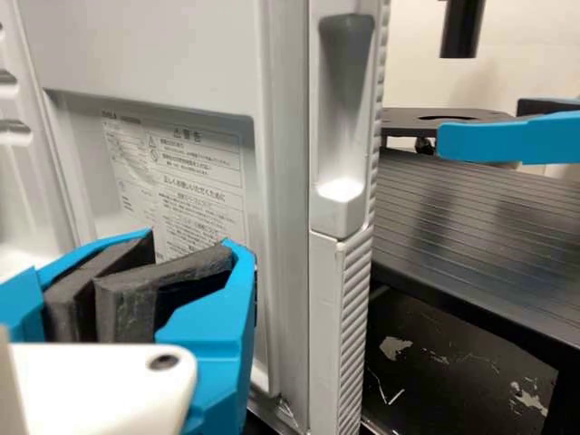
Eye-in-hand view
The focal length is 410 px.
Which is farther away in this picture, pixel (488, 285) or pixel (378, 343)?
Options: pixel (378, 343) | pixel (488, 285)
pixel (378, 343)
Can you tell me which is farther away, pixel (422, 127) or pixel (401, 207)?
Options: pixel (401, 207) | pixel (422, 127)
pixel (422, 127)
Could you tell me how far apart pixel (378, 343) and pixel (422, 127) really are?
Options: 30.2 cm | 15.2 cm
30.2 cm
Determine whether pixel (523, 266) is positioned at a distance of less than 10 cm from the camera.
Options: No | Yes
No
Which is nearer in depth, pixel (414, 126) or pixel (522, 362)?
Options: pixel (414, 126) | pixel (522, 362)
pixel (522, 362)
